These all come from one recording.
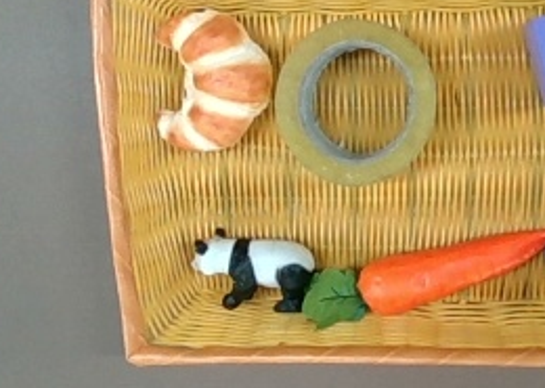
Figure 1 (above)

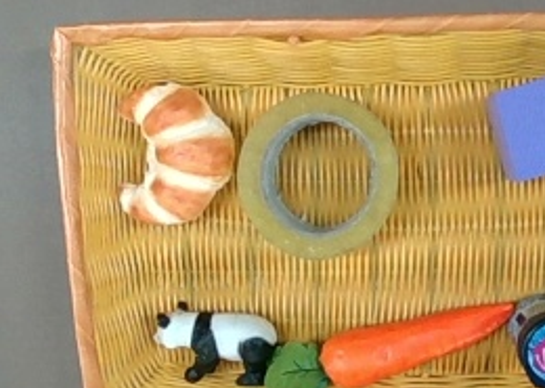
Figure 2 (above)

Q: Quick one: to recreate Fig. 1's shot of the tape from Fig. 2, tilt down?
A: yes
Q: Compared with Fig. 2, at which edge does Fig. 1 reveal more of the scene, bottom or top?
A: bottom
